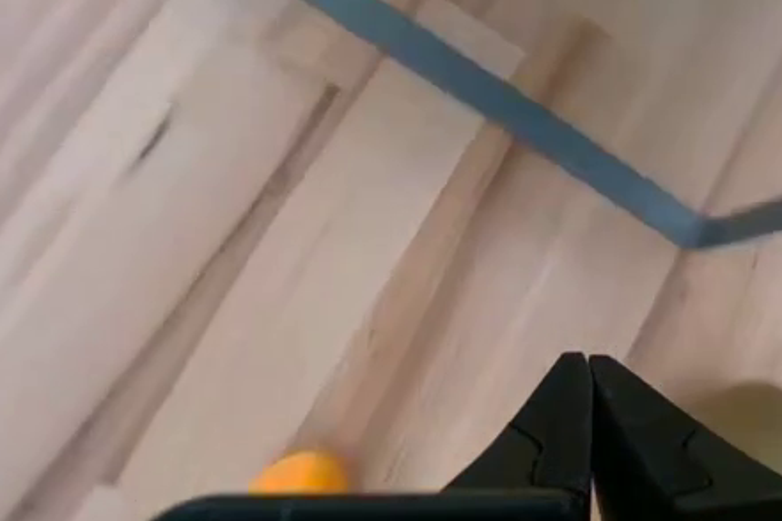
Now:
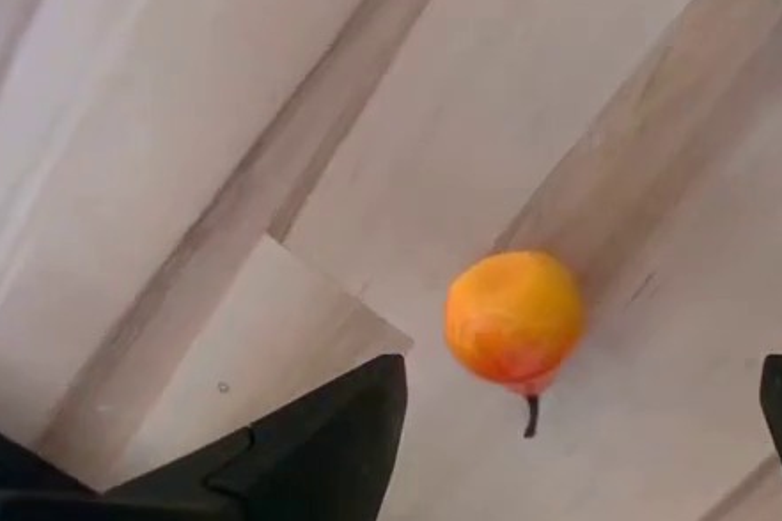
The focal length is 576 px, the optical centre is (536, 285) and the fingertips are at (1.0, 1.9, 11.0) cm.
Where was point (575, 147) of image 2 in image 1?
[332, 373]
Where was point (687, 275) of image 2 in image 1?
[422, 447]
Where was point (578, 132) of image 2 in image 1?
[333, 364]
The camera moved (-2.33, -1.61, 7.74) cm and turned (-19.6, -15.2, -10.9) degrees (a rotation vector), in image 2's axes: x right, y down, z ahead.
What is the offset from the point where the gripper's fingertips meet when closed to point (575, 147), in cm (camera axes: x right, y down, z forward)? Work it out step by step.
Same point in image 1: (332, 373)
Lens distortion: small
Corrected for the turn = (332, 373) rotated by (19.6, 15.2, 10.9) degrees = (498, 150)
Shift in x = 498 - 575 = -77 px
Pixels from centre = 498 - 536 = -38 px
Depth = (focal length × move right - pixels from centre × move ahead) / shift = (576 × (-2.33) - (-38) × 7.74) / (-77) = (-1342.08 - (-294.12)) / (-77) = -1047.96 / (-77) = 13.6 cm
Right of the camera = (x - centre x) × depth / focal length = (575 - 536) × 13.6 / 576 = 0.9 cm
Down from the camera = (y - centre y) × depth / focal length = (147 - 285) × 13.6 / 576 = -3.3 cm
Offset = (right, down, depth) - fingertips = (0.9, -3.3, 13.6) - (1.0, 1.9, 11.0) = (-0.1, -5.2, 2.6) cm
Would closing now pinch that exact spot? no
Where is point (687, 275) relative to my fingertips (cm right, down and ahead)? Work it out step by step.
Same point in image 1: (422, 447)
Lens distortion: small
Corrected for the turn = (422, 447) rotated by (19.6, 15.2, 10.9) degrees = (569, 236)
Shift in x = 569 - 687 = -118 px
Pixels from centre = 569 - 536 = 33 px
Depth = (focal length × move right - pixels from centre × move ahead) / shift = (576 × (-2.33) - 33 × 7.74) / (-118) = (-1342.08 - 255.42) / (-118) = -1597.5 / (-118) = 13.5 cm
Right of the camera = (x - centre x) × depth / focal length = (687 - 536) × 13.5 / 576 = 3.5 cm
Down from the camera = (y - centre y) × depth / focal length = (275 - 285) × 13.5 / 576 = -0.2 cm
Offset = (right, down, depth) - fingertips = (3.5, -0.2, 13.5) - (1.0, 1.9, 11.0) = (2.5, -2.1, 2.5) cm
Would closing now pinch that exact spot? no
